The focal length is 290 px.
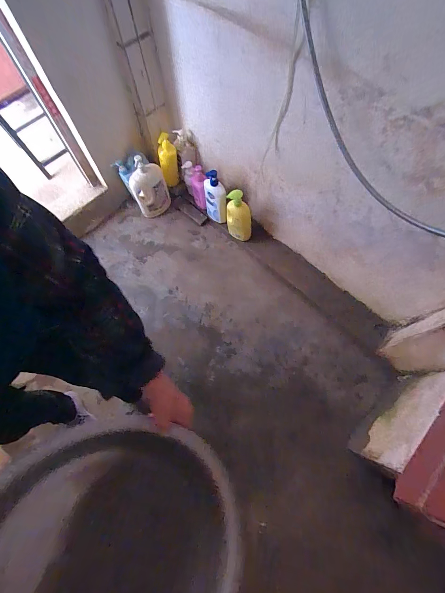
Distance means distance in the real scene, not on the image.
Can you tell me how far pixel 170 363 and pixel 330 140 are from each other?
3.184 feet

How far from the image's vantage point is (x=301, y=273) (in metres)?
1.276

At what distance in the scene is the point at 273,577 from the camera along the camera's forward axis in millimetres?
1092

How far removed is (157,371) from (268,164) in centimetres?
92.5

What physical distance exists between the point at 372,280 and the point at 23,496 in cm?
112.9

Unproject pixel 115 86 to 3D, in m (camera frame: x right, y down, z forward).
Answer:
(-0.409, -0.805, 1.108)

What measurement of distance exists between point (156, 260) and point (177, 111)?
2.106 feet

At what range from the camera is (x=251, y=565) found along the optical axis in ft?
3.708

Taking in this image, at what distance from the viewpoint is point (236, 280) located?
4.444 feet

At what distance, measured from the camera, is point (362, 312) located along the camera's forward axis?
115.1 centimetres

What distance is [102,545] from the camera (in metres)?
0.546

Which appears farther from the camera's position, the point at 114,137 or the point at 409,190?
the point at 114,137

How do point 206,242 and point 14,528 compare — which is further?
point 206,242

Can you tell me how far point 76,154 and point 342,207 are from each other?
1.095m

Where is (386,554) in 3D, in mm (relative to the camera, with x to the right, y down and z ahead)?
(558, 877, 985)

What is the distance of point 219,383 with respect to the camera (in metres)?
1.171

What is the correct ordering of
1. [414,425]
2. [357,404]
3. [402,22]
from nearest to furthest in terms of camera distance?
[402,22] < [414,425] < [357,404]

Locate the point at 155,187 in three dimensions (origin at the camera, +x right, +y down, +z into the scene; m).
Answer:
(-0.305, -0.500, 1.327)

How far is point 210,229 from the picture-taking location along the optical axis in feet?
4.715

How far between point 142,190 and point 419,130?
1072mm

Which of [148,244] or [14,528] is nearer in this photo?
[14,528]

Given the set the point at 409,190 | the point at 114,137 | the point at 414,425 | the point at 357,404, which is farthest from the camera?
the point at 114,137

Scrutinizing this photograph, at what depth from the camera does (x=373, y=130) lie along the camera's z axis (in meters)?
0.704
